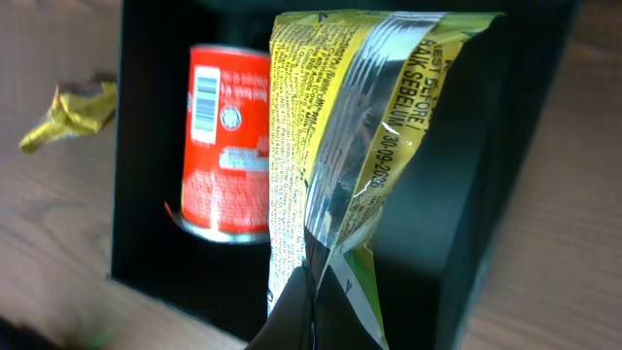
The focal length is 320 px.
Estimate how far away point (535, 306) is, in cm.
18.6
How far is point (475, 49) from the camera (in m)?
0.17
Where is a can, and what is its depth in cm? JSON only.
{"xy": [227, 116], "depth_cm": 16.2}
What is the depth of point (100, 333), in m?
0.34
